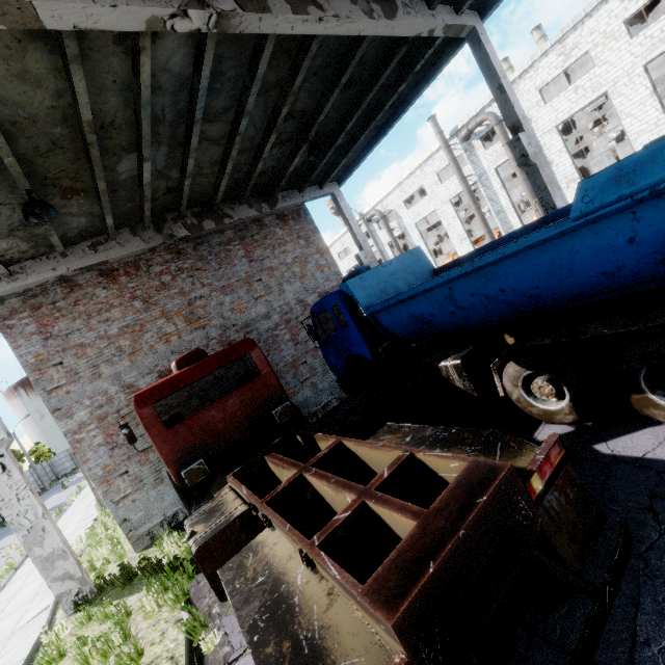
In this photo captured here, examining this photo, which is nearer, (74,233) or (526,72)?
(74,233)

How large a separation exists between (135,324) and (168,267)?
2.14 metres

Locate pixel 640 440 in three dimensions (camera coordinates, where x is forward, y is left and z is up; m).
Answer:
(4.25, -3.94, -1.38)

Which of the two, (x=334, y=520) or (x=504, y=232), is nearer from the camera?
(x=334, y=520)

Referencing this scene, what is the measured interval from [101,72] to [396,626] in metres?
7.84

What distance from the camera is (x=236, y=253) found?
39.7 ft

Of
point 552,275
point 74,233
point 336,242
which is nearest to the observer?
point 552,275

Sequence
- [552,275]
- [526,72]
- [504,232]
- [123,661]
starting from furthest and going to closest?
[504,232]
[526,72]
[123,661]
[552,275]

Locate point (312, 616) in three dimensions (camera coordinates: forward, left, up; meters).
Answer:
(2.42, 0.15, -2.07)

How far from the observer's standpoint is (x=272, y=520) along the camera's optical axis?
363 cm

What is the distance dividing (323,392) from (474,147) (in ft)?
79.8

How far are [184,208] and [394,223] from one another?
2847cm

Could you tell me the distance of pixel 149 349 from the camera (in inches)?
401

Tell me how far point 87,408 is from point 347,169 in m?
12.1

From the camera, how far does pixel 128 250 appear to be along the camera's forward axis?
9.76 metres

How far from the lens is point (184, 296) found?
36.0ft

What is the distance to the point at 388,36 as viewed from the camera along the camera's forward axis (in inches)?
299

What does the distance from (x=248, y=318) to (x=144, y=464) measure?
215 inches

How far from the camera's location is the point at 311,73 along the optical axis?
25.0 ft

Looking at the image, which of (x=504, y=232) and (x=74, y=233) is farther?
(x=504, y=232)

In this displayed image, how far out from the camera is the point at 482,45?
25.8ft

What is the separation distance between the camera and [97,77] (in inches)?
210

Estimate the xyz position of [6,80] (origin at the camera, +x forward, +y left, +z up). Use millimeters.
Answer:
(4645, 4550, 3520)
